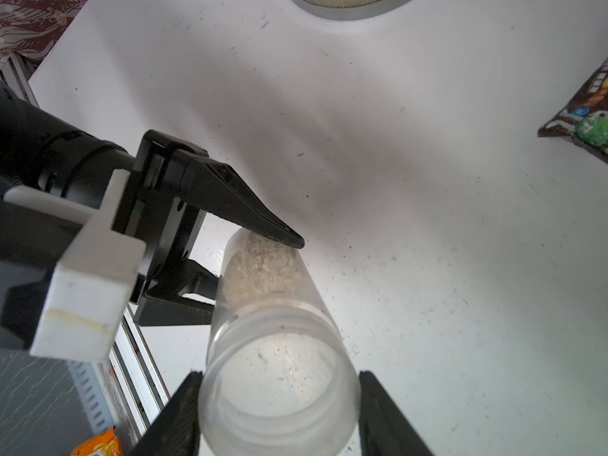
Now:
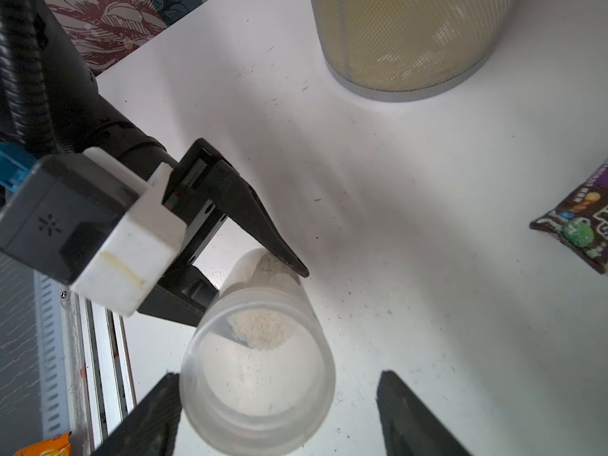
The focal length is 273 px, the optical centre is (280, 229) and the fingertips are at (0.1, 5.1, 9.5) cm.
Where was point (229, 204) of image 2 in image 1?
[199, 195]
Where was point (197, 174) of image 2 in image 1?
[157, 172]
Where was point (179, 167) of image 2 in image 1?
[136, 169]
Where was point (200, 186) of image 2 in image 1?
[162, 186]
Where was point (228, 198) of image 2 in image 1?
[195, 190]
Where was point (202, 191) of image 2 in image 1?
[165, 191]
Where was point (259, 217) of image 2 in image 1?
[235, 202]
